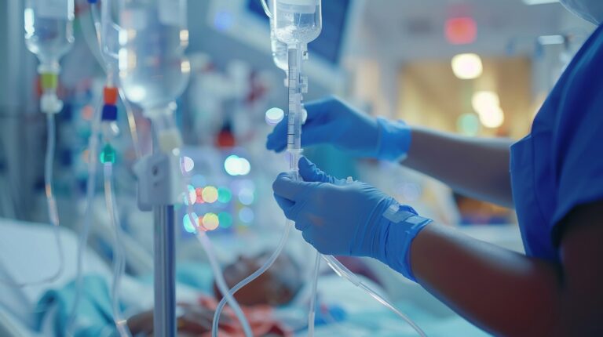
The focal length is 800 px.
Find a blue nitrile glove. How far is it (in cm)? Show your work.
Position in the image: (348, 216)
Endpoints: (274, 183), (409, 244)
Size in the image = sqrt((409 - 274)**2 + (244 - 183)**2) = 148 px
Actual size ~ 18.0 cm
Distance = focal length * actual size / size in the image = 800 * 18.0 / 148 = 97.3 cm
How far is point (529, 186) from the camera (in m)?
0.98
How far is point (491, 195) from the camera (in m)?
1.25
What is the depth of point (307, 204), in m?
0.99
